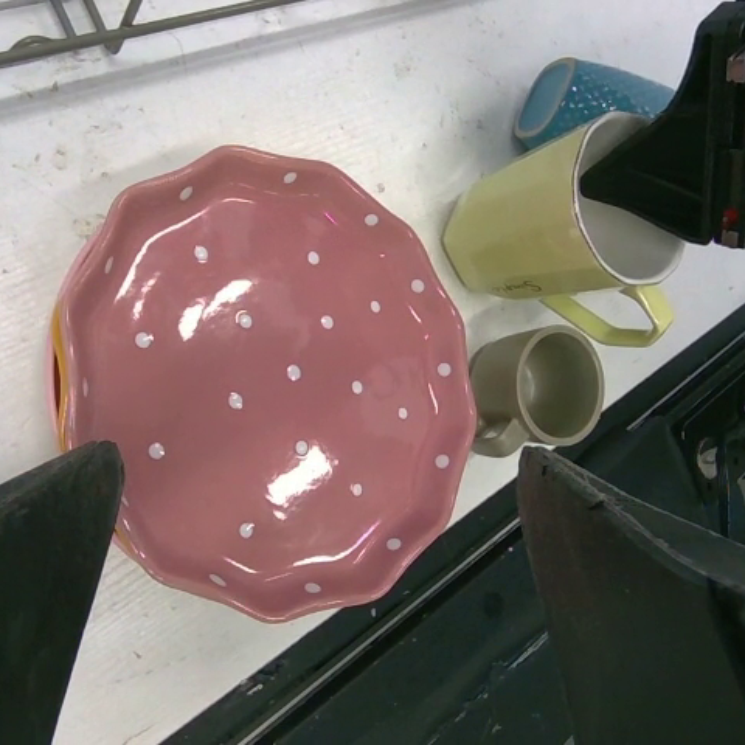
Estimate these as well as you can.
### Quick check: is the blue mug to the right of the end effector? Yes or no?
Yes.

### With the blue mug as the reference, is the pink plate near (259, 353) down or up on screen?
down

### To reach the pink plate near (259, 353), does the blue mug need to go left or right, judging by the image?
left

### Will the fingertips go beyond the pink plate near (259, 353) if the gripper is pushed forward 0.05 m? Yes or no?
No.

